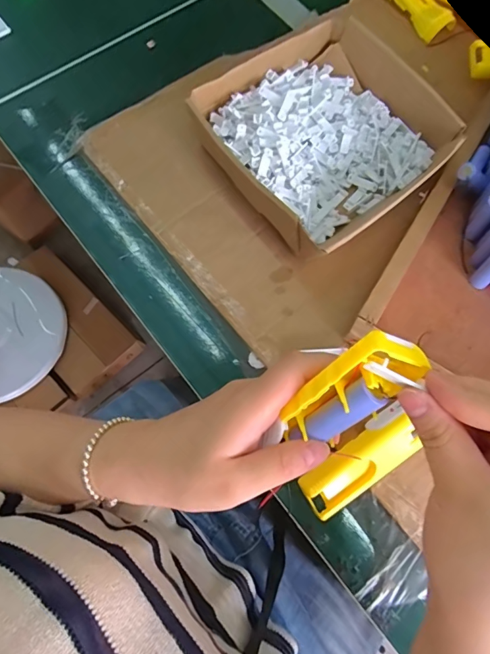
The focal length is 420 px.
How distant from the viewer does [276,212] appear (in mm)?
462

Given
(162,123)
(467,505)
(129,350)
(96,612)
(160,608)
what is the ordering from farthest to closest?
(129,350), (162,123), (160,608), (96,612), (467,505)

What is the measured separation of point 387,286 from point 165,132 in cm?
31.4

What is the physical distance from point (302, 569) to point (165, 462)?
12.59 inches

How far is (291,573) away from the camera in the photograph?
1.548 feet

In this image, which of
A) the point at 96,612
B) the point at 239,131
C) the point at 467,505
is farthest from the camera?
the point at 239,131

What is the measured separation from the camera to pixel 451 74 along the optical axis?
1.775 ft

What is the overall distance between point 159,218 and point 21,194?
0.792m

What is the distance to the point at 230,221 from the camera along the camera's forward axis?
0.471 metres

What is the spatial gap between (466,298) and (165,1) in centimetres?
55.1

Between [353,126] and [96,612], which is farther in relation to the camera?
[353,126]

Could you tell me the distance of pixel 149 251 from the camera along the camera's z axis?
1.516 ft

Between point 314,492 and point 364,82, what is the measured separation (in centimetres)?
45.6

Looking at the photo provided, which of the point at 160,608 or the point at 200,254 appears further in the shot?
the point at 200,254

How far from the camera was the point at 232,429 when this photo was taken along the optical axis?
23.6cm

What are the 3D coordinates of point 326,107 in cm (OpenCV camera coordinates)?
(9.3, -25.2, 48.2)

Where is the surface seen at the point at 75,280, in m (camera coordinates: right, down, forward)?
(-0.465, -0.128, 1.149)

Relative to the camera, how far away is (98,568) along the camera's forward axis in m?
0.235

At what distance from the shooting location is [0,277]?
1.099m

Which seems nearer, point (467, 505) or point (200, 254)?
point (467, 505)

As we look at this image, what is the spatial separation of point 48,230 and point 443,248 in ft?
3.701

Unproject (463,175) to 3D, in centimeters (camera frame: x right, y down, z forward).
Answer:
(22.6, -15.7, 43.4)

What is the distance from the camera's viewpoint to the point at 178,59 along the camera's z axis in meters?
0.556
